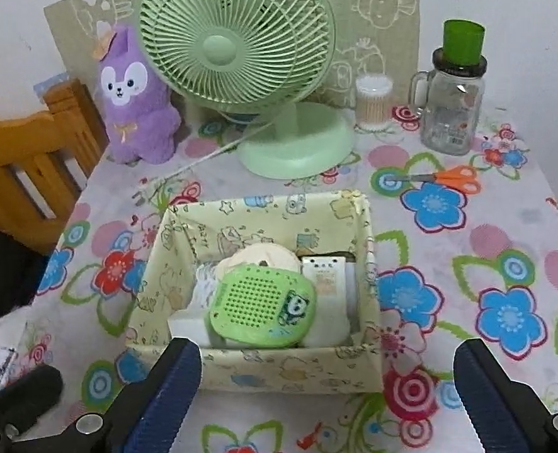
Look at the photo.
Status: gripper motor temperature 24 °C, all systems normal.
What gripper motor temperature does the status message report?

The reported gripper motor temperature is 24 °C.

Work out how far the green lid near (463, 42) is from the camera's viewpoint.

Approximately 39.2 centimeters.

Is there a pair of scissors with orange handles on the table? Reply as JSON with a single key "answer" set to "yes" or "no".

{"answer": "yes"}

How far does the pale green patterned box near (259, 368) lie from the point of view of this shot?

I'd say 27.5 centimeters.

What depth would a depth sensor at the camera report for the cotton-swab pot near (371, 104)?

Close to 54.0 centimeters.

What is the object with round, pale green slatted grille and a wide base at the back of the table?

It is an electric desk fan.

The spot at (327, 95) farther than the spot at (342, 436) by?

Looks like 32.4 centimeters.

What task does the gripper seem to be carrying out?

Picking or placing items in a box

